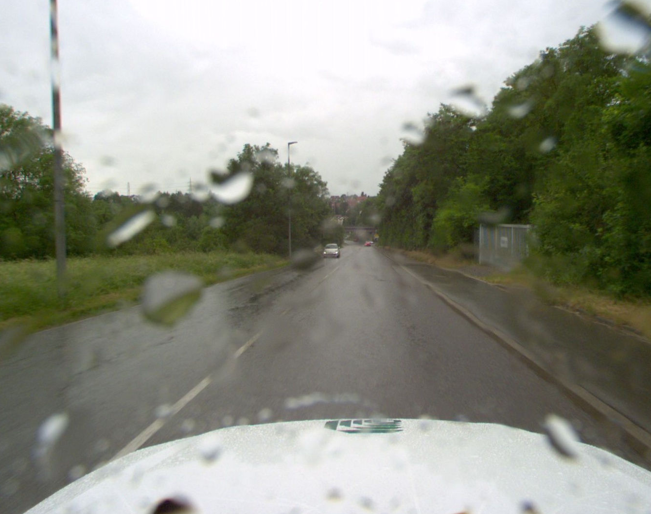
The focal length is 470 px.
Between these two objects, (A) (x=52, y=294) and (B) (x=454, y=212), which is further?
(B) (x=454, y=212)

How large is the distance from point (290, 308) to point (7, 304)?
17.7 ft

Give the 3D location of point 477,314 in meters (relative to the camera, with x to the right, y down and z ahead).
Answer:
(2.90, 1.06, 8.79)

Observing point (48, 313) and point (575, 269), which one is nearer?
point (48, 313)

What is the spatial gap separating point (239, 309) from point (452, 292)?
573cm

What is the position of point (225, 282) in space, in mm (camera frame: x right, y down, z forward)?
(-3799, 957, 18771)

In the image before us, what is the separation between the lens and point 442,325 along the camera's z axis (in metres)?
8.48

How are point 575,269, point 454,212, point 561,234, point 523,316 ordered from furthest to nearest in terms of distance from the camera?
point 454,212
point 561,234
point 575,269
point 523,316

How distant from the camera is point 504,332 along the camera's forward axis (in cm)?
701

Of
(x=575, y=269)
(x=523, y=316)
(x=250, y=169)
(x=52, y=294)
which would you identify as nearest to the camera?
(x=523, y=316)

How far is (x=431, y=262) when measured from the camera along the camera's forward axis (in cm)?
3184

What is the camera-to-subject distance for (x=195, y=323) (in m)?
9.28

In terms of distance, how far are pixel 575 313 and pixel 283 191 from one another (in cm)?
3245

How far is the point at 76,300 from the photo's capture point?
1084cm

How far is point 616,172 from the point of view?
1138 centimetres

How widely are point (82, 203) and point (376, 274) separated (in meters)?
27.4

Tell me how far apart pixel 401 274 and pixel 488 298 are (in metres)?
9.89

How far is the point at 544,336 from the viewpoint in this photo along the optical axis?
6646 mm

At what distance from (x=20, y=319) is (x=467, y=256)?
21882 mm

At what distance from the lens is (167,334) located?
7.96m

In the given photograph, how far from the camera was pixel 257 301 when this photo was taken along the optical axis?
40.1ft

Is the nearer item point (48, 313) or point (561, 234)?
point (48, 313)

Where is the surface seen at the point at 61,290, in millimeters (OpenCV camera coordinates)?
(-5502, 673, 10351)
